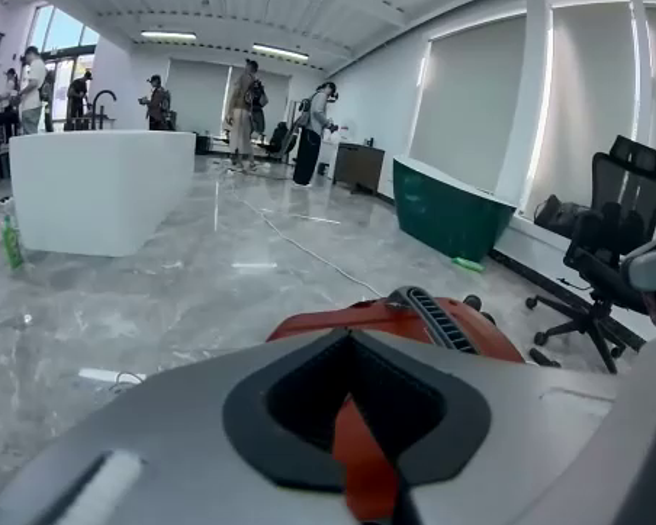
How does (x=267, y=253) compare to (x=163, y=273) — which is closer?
(x=163, y=273)

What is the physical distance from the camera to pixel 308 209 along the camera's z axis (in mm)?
2060

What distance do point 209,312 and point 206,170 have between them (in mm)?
3261

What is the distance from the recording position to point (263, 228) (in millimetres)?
1465

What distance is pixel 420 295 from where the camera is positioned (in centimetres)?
21.5

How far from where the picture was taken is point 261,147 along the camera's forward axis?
5.456 meters

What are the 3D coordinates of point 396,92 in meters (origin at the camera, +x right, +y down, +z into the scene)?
(1.068, -2.646, 2.661)

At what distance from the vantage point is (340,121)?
4.315 m

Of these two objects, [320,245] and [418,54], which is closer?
[320,245]

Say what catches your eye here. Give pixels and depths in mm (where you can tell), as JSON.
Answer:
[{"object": "vacuum", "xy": [463, 324]}, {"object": "white counter", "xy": [100, 190]}, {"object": "green tub", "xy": [452, 212], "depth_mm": 1412}, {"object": "office chair", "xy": [608, 234]}]

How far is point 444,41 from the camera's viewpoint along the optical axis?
1.729m

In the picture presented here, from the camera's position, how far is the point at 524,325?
88.0 cm

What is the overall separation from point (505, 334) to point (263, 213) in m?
1.770

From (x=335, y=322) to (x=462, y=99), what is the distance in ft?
9.644

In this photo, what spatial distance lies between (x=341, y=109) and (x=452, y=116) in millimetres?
3107

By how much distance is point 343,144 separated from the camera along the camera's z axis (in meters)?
3.295

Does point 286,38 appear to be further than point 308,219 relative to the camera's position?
Yes

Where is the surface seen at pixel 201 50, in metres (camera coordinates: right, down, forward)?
(-3.303, -5.017, 3.411)
